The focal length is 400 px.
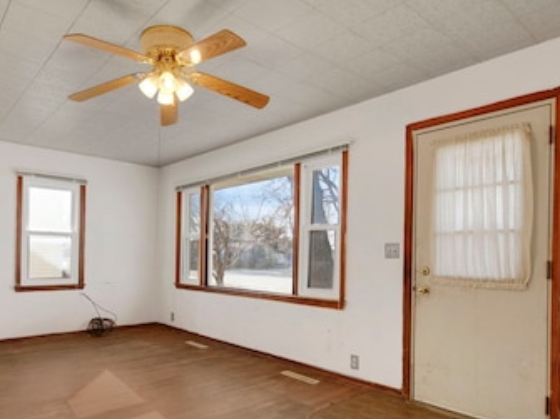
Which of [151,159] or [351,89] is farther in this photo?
[151,159]

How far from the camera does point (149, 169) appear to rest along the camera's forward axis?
6409 millimetres

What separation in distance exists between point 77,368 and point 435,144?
3.91 metres

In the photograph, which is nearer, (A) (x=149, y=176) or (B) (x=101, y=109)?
(B) (x=101, y=109)

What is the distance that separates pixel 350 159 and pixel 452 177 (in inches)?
38.4

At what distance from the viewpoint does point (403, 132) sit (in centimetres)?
369

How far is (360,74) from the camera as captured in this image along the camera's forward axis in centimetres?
339

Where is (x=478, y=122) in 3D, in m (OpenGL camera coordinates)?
(1.43, 0.62, -3.32)

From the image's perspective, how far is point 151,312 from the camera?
6.20m

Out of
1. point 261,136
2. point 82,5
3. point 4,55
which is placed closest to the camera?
point 82,5

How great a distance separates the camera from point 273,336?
4.51 m

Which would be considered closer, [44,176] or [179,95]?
[179,95]

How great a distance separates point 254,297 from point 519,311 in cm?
268

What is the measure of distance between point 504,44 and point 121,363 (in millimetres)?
4284

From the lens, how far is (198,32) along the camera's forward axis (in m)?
2.62

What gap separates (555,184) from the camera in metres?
2.91

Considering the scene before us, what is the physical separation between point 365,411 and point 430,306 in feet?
3.19

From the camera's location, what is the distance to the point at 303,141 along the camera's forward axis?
4459 millimetres

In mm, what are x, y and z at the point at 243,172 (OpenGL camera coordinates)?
(-506, 432, -5071)

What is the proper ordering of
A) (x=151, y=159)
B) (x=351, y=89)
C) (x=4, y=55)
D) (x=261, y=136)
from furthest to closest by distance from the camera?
(x=151, y=159)
(x=261, y=136)
(x=351, y=89)
(x=4, y=55)

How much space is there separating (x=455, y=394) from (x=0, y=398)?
140 inches

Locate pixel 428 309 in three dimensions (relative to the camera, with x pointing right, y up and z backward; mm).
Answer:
(1147, -821, -3348)

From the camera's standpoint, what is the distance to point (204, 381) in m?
3.55
